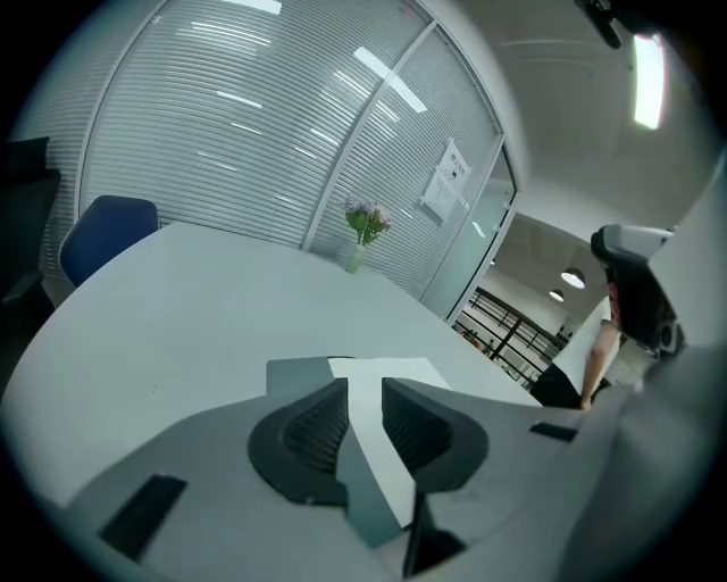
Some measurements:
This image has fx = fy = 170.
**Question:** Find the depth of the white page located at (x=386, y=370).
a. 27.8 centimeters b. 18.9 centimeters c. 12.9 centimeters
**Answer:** a.

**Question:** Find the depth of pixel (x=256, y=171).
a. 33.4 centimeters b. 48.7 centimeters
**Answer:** b.

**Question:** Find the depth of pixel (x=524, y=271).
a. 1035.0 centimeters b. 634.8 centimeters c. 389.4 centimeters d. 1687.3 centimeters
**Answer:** c.

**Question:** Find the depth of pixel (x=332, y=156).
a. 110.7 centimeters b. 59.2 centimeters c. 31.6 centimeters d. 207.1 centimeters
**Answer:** b.

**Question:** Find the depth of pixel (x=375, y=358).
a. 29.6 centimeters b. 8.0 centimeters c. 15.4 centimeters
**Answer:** a.

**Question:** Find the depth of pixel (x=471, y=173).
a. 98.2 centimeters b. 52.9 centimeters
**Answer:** a.

